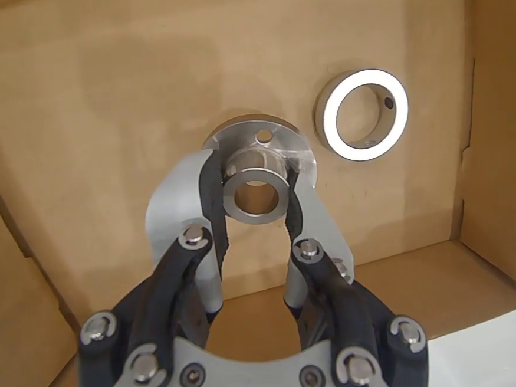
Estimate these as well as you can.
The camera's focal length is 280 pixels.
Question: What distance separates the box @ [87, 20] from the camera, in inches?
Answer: 5.3 in.

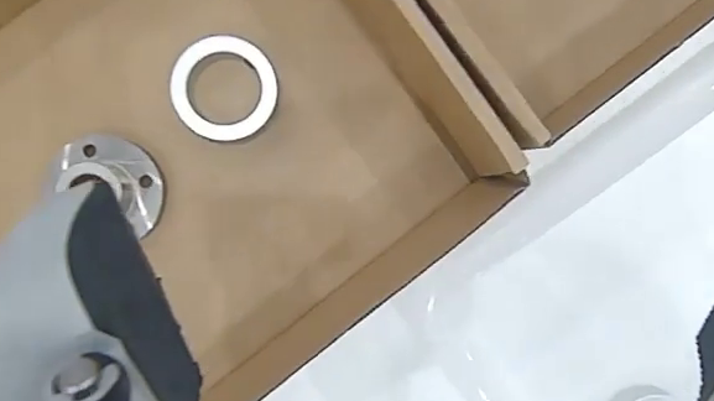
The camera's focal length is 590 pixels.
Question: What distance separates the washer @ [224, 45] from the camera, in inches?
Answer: 11.1 in.

